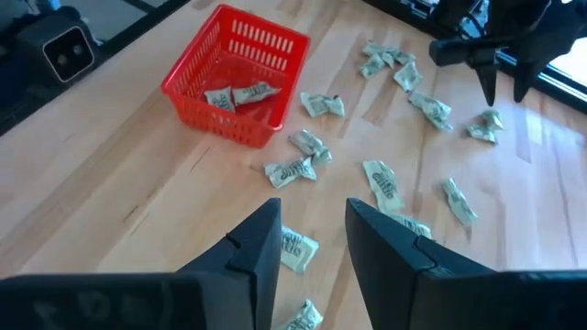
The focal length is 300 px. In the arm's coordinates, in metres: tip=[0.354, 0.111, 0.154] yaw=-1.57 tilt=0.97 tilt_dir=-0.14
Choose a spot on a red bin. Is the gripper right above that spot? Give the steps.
Red bin: pixel (188, 73)
Where the gripper would land: (262, 297)
Offset right in the picture ≈ -0.092 m
Offset up in the picture ≈ 0.196 m
Picture right, in the arm's axes = (cos(yaw), sin(yaw)) = (cos(-1.57), sin(-1.57)) = (0.001, -1.000)
Picture up, in the arm's axes = (-sin(yaw), cos(yaw)) = (1.000, 0.001)
Move = offset right × picture right + offset up × picture up = -0.092 × (0.001, -1.000) + 0.196 × (1.000, 0.001) = (0.196, 0.092) m
Goal = tip + move = (0.354, 0.111) + (0.196, 0.092) = (0.550, 0.203) m
Length of the move = √(0.196² + 0.092²) = 0.217 m
Lined up (within 0.02 m)? 0.217 ≥ 0.02, so no
